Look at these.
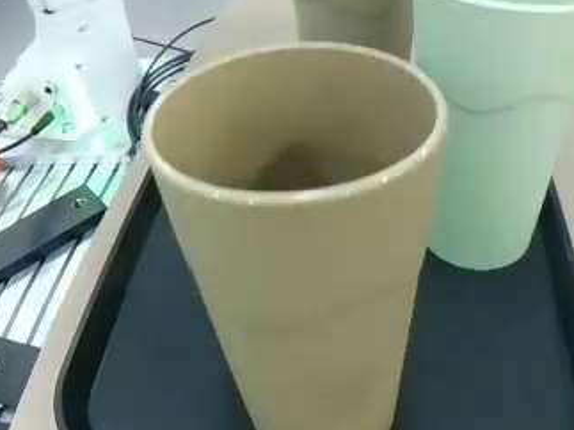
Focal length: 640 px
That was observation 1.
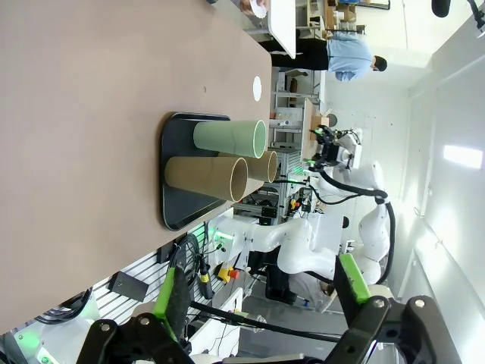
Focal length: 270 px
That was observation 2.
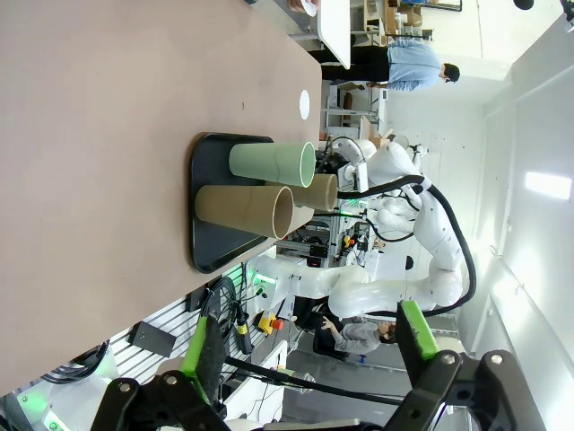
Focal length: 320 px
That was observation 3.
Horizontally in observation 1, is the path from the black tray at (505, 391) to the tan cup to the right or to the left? left
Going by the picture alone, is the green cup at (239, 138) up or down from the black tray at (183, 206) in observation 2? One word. up
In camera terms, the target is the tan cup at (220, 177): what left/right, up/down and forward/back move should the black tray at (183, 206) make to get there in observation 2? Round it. 10 centimeters right, then 6 centimeters up, then 14 centimeters back
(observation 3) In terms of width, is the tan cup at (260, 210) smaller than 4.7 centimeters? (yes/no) no
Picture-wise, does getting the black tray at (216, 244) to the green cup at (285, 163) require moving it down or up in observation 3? up
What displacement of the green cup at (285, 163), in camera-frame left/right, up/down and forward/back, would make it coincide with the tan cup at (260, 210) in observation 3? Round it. 4 centimeters left, then 9 centimeters down, then 9 centimeters back
